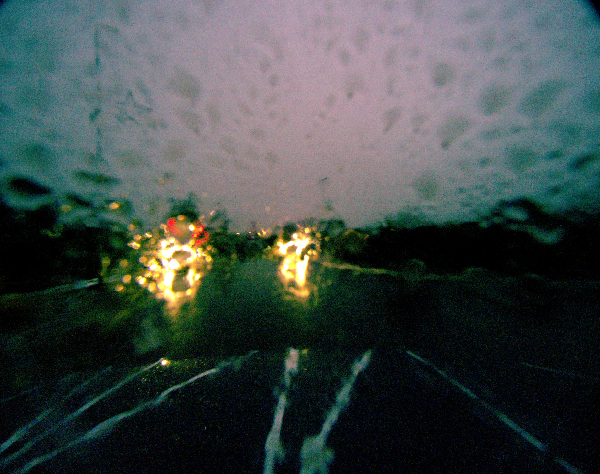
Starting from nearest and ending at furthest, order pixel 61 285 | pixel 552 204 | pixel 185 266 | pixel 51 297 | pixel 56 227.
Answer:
pixel 51 297, pixel 552 204, pixel 61 285, pixel 185 266, pixel 56 227

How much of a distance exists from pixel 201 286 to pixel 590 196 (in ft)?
196

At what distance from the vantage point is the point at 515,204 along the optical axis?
70.9 m

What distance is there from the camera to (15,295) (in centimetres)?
689

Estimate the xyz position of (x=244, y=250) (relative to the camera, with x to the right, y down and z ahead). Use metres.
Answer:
(-6.73, 1.57, 26.75)

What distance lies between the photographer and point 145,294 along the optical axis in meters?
7.08

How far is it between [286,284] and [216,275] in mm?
4005

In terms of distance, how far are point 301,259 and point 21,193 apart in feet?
70.3

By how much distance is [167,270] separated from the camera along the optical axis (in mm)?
12869

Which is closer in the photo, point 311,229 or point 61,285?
point 61,285

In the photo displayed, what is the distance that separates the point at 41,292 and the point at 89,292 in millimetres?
2088

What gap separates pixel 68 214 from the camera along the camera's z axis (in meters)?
17.3

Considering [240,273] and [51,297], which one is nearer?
[51,297]

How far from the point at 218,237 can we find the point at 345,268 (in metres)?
21.2

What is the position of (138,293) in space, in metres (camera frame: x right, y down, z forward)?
(-4.96, 1.72, 6.70)

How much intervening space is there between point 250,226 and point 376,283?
4630cm

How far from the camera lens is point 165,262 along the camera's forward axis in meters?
12.9

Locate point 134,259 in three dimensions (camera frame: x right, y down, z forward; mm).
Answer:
(-8159, 1119, 10781)

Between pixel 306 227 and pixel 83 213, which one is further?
pixel 306 227

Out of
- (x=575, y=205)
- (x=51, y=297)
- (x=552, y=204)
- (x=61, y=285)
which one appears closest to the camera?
(x=51, y=297)

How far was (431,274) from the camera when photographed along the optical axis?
26.1 ft

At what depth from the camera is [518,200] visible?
71658 millimetres

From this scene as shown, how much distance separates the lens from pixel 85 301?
5690 mm
